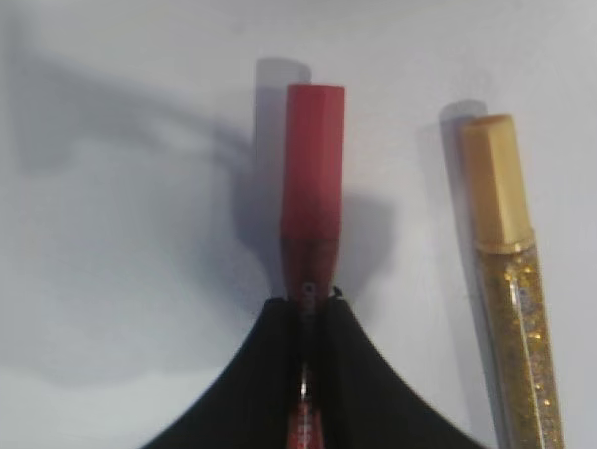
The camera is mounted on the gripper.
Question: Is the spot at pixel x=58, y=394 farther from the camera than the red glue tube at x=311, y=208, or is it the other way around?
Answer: the spot at pixel x=58, y=394

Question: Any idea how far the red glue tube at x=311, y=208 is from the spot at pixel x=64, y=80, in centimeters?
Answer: 6.0 centimeters

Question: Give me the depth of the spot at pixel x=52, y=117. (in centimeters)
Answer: 10.6 centimeters

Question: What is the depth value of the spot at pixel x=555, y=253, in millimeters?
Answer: 138 millimeters

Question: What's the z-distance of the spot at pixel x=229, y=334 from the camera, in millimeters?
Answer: 129 millimeters

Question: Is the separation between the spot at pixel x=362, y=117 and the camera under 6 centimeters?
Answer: no

